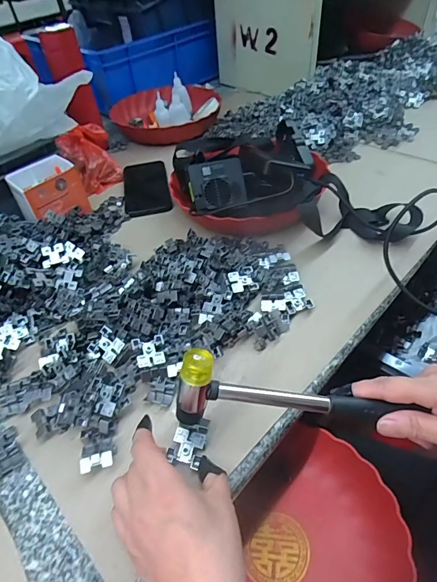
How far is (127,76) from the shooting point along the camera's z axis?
3.015 ft

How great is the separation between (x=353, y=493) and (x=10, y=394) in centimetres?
38.7

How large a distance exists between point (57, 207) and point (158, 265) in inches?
8.37

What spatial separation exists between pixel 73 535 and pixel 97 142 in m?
0.680

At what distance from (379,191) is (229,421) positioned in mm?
504

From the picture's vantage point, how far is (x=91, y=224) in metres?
0.565

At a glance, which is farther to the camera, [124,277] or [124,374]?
[124,277]

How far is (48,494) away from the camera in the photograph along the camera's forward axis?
328mm

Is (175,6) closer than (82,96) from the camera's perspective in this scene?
No

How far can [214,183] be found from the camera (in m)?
0.524

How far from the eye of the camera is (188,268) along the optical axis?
455mm

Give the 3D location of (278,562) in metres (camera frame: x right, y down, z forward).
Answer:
(0.062, 0.282, 0.388)

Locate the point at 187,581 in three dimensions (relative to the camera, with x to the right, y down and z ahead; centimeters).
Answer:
(-1.9, 17.6, 22.6)

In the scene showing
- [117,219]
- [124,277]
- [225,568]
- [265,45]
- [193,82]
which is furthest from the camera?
[193,82]

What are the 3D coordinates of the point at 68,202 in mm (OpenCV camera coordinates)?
(-232, -137, 577)

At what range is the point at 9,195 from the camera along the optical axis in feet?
1.846

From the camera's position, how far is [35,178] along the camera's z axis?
1.851 feet

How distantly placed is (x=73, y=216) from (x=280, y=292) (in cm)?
33.2

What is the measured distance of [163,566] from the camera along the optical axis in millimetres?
237

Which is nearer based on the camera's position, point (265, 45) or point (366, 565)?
point (366, 565)

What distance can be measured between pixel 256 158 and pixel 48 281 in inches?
13.63

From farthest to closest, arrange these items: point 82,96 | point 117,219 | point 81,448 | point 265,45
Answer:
point 265,45, point 82,96, point 117,219, point 81,448

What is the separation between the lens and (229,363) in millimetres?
402
